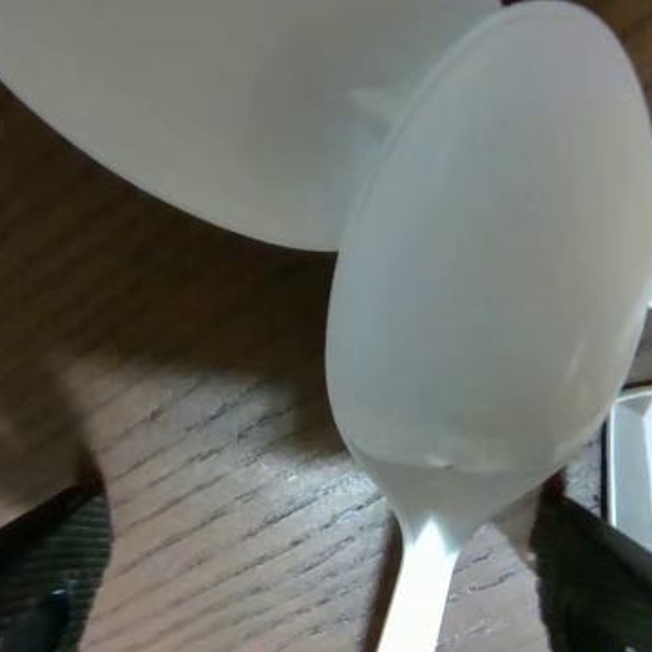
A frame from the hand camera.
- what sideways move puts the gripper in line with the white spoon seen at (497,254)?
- I'd say 0.021 meters to the right.
